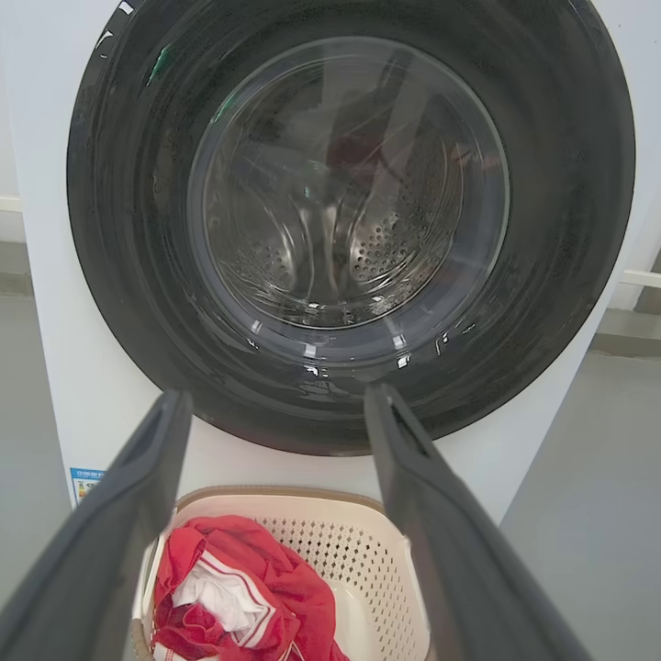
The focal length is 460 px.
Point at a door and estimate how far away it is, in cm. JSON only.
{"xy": [576, 184], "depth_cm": 36.2}
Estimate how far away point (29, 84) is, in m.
0.342
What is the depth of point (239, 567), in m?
0.456
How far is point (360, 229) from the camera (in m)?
0.454
